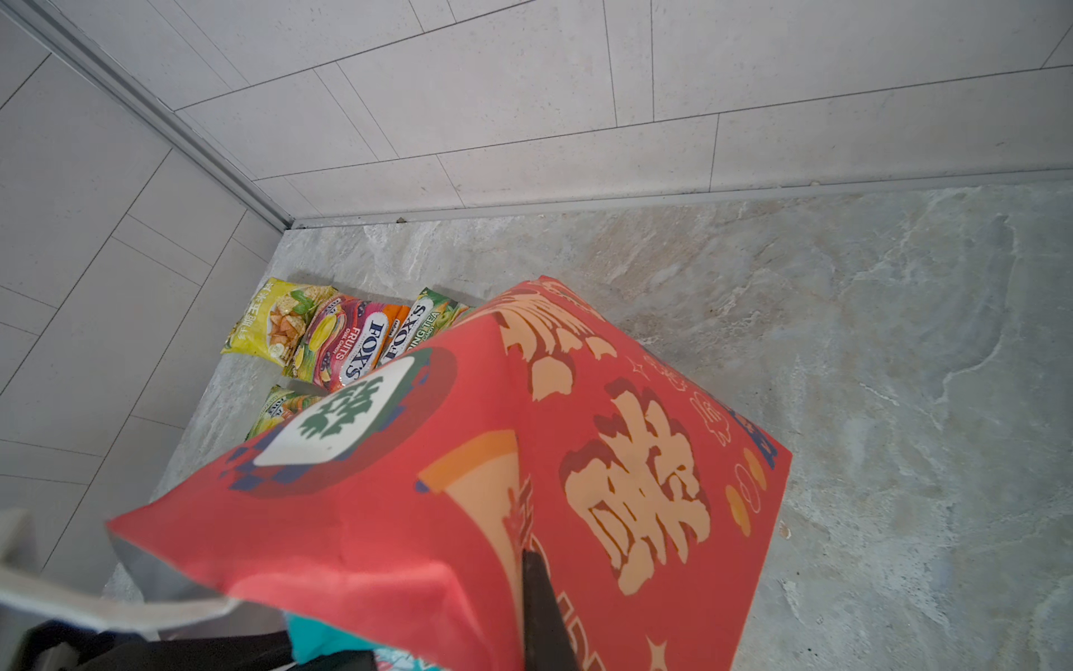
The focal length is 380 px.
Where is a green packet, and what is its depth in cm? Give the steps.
Position in the image: (433, 311)
Edge pixels: (380, 356), (448, 297)
Size in pixels = √((448 - 380)² + (356 - 297)²) = 90 px
Actual size ≈ 10.6 cm
Distance = focal length · actual size / size in pixels = 380 · 10.6 / 90 = 44.8 cm
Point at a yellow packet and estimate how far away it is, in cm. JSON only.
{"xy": [270, 329], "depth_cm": 53.1}
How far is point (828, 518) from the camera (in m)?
0.281
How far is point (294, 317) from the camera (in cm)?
53.7
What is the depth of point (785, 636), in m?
0.266
